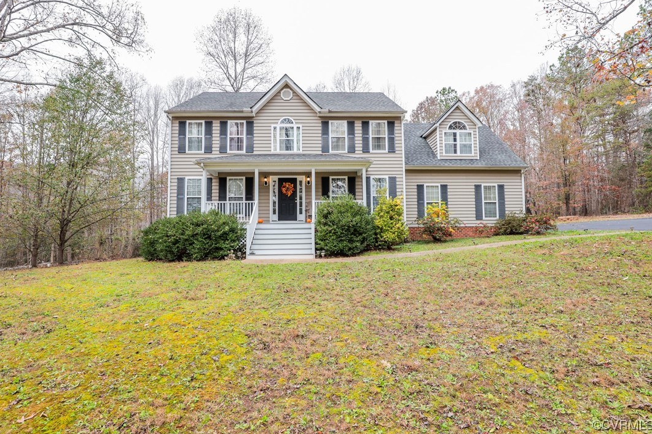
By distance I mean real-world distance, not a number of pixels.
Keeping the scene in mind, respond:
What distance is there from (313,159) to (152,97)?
1881cm

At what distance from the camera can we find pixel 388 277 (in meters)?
6.89

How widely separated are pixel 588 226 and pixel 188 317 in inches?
706

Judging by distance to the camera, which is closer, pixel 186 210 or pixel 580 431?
pixel 580 431

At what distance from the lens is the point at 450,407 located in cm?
257

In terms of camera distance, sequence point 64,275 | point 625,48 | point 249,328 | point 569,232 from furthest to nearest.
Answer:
point 569,232, point 64,275, point 625,48, point 249,328

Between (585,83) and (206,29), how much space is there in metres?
24.5

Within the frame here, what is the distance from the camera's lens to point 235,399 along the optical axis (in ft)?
8.78

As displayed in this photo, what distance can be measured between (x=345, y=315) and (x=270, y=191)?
9.91 meters

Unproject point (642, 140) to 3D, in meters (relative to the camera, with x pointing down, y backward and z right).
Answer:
(-5.65, -21.76, 23.39)

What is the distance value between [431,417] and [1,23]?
13.6 m

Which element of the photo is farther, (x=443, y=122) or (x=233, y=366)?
(x=443, y=122)

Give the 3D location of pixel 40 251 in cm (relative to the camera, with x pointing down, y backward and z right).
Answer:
(148, -1252, -1235)

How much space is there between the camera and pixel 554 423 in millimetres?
2382

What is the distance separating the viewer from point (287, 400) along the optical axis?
2677mm

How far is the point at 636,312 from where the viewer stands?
4358 millimetres

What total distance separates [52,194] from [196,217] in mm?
5651

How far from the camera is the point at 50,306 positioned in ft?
16.9

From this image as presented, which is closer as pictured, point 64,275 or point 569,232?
point 64,275

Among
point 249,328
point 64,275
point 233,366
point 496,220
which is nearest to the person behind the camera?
point 233,366

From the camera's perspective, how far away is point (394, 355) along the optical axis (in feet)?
11.2

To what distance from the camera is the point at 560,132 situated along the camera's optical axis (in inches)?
897

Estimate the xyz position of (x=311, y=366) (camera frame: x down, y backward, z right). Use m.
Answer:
(1.63, -3.19, -0.16)
